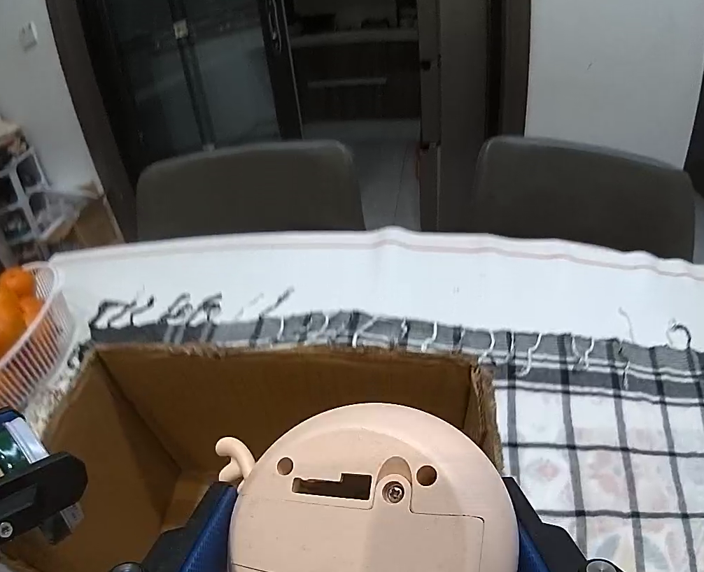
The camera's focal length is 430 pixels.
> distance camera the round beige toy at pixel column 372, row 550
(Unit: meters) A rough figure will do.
0.07 meters.
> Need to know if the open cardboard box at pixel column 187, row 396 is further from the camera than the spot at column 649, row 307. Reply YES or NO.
NO
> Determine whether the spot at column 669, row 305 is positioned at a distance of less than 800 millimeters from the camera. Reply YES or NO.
YES
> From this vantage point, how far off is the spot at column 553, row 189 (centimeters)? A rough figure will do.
Maybe 57 centimeters.
